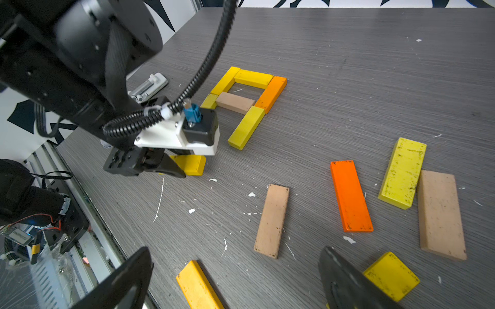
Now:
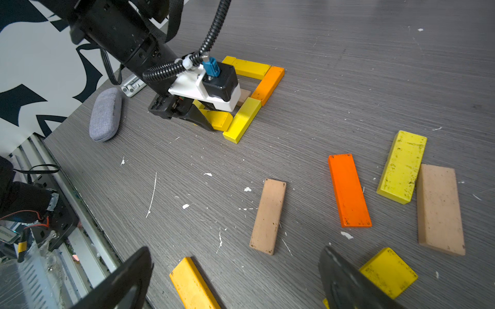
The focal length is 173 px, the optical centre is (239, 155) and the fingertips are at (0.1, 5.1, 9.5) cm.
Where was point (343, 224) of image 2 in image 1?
[345, 229]
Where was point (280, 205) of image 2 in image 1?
[283, 210]
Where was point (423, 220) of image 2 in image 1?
[425, 225]
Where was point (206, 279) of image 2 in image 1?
[212, 282]
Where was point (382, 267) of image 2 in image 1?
[384, 271]
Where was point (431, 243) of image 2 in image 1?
[433, 248]
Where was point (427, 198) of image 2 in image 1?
[428, 204]
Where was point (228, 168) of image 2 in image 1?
[233, 174]
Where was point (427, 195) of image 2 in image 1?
[427, 201]
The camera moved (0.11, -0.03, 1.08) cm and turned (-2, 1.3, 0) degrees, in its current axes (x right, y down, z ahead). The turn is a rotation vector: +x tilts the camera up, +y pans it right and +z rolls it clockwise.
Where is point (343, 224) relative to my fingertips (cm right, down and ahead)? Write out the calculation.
Same point in image 1: (345, 229)
Lens distortion: small
Corrected for the turn = (345, 229) rotated by (2, -1.3, 0) degrees = (338, 221)
Parallax in x = 338 - 343 = -5 px, too small to triangulate
Estimated depth ≈ 20.7 cm
Right of the camera ≈ 12.5 cm
Down from the camera ≈ 7.7 cm
Offset = (right, down, depth) - fingertips = (12.5, 7.7, 20.7) - (0.1, 5.1, 9.5) = (12.4, 2.6, 11.2) cm
Is that point where the fingertips would close? no
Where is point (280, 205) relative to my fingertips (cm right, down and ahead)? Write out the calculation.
Same point in image 1: (283, 210)
Lens distortion: small
Corrected for the turn = (283, 210) rotated by (2, -1.3, 0) degrees = (278, 203)
Parallax in x = 278 - 280 = -2 px, too small to triangulate
Estimated depth ≈ 23.3 cm
Right of the camera ≈ 5.5 cm
Down from the camera ≈ 6.3 cm
Offset = (right, down, depth) - fingertips = (5.5, 6.3, 23.3) - (0.1, 5.1, 9.5) = (5.4, 1.2, 13.8) cm
Is that point where the fingertips would close? no
